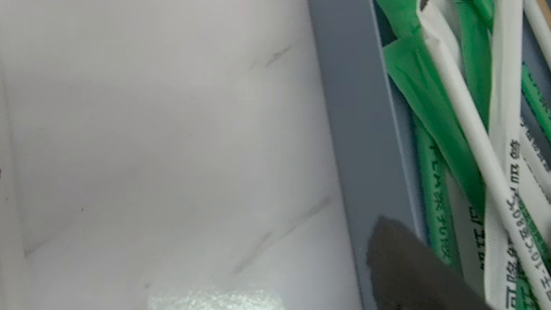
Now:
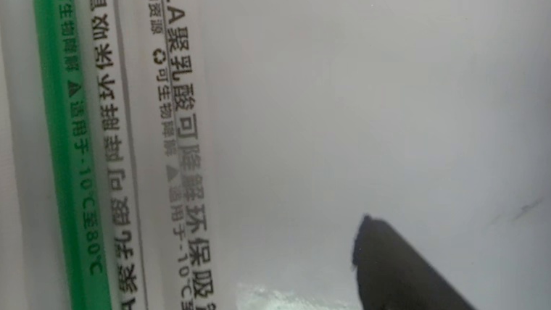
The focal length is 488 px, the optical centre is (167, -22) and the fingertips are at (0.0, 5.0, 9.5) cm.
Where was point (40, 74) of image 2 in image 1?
out of view
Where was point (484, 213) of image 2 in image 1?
[242, 62]
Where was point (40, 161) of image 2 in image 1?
out of view
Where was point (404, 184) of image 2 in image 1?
[171, 45]
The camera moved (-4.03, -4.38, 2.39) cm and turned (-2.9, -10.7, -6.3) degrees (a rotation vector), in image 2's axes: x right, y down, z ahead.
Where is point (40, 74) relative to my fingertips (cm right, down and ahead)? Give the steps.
Same point in image 1: out of view, so can't triangulate
Depth ≈ 13.6 cm
Right of the camera ≈ -3.5 cm
Down from the camera ≈ 2.5 cm
From the fingertips = (right, down, depth) - fingertips = (-3.5, 2.5, 13.6) - (0.0, 5.0, 9.5) = (-3.5, -2.5, 4.1) cm
If I closed now, would that point be between the fingertips? no
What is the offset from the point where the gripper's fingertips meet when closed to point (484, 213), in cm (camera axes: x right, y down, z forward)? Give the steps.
Same point in image 1: (242, 62)
Lens distortion: small
With the camera's turn undone = (242, 62) rotated by (2.9, 10.7, 6.3) degrees = (329, 53)
Disparity in y = 53 - 213 = -160 px
Pixels from centre = 53 - (-22) = 75 px
Depth = (focal length * move down - pixels from centre * move ahead) / disparity = (488 * (-4.38) - 75 * 2.39) / (-160) = (-2137.44 - 179.25) / (-160) = -2316.69 / (-160) = 14.5 cm
Right of the camera ≈ 9.5 cm
Down from the camera ≈ 6.6 cm
From the fingertips = (right, down, depth) - fingertips = (9.5, 6.6, 14.5) - (0.0, 5.0, 9.5) = (9.5, 1.6, 5.0) cm
If I closed now, would that point be between the fingertips? no
